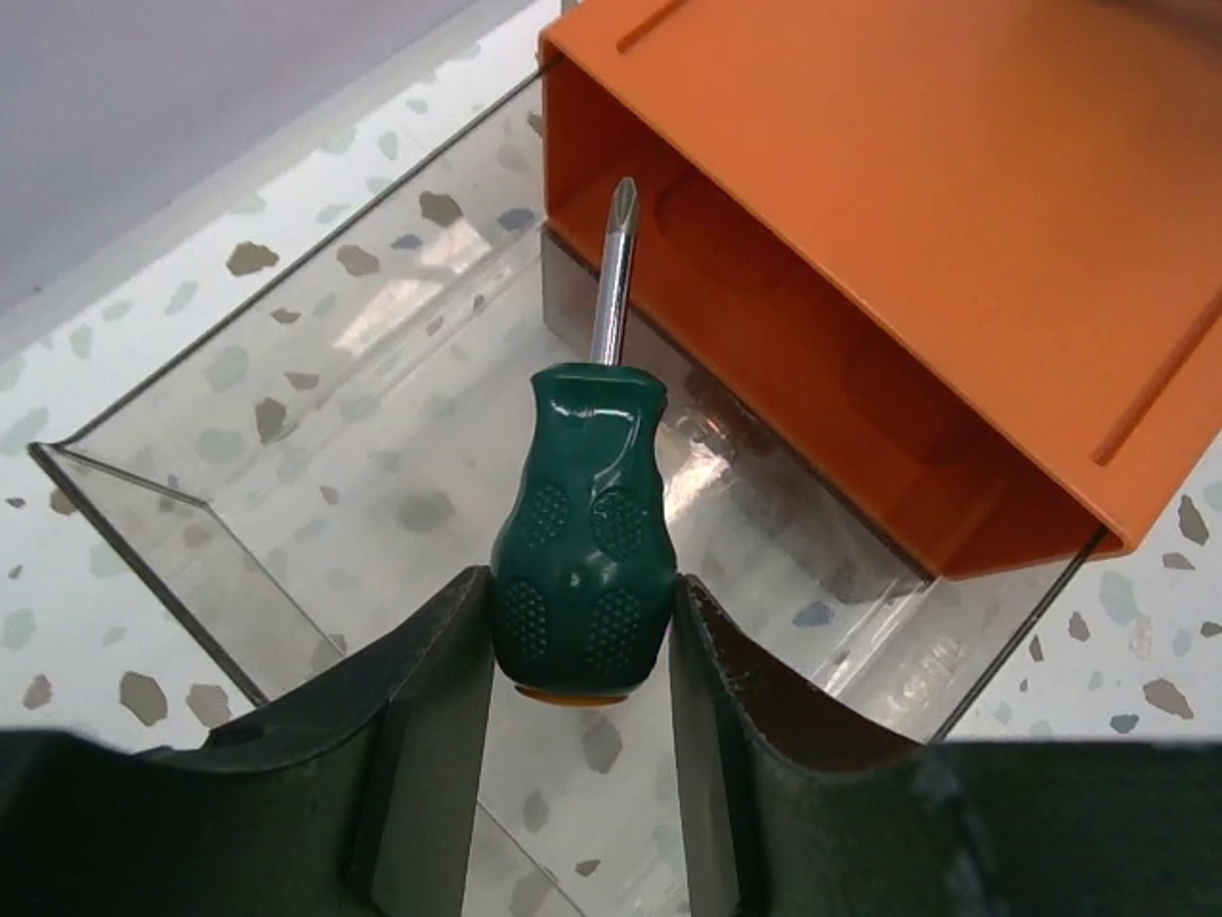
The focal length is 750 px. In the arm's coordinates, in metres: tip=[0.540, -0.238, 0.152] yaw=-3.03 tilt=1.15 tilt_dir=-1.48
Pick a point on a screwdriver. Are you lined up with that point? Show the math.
Screwdriver: pixel (583, 553)
Where the gripper would land if lowered straight down: (582, 587)
Gap right in the image ≈ 0.000 m
Gap up in the image ≈ 0.003 m
Image right, in the arm's axes = (cos(yaw), sin(yaw)) = (cos(-3.03), sin(-3.03)) = (-0.994, -0.111)
Image up, in the arm's axes = (-sin(yaw), cos(yaw)) = (0.111, -0.994)
Move = gap right * image right + gap up * image up = 0.000 * (-0.994, -0.111) + 0.003 * (0.111, -0.994) = (0.000, -0.003) m
Goal = tip + move = (0.540, -0.238) + (0.000, -0.003) = (0.540, -0.241) m
Length of the move = sqrt(0.000^2 + (-0.003)^2) = 0.003 m
Lined up (within 0.02 m)? 0.003 < 0.02, so yes
